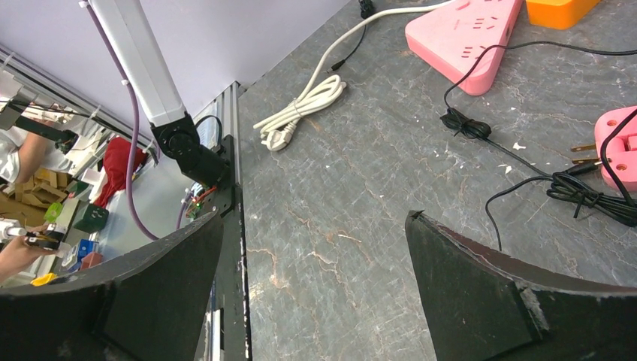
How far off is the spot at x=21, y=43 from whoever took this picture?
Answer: Approximately 66.5 cm
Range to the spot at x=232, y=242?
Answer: Approximately 49.2 cm
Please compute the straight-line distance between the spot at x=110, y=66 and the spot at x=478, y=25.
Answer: Approximately 75.6 cm
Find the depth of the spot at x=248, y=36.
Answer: Approximately 74.3 cm
